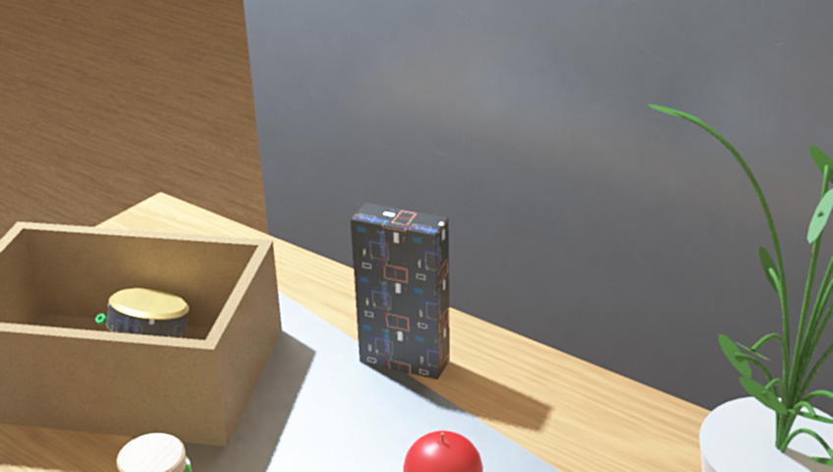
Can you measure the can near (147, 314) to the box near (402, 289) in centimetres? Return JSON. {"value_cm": 27}
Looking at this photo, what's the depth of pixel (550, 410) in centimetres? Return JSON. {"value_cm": 114}
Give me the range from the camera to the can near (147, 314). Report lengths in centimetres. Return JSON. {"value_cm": 117}
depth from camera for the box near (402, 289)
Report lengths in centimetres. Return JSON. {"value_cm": 114}
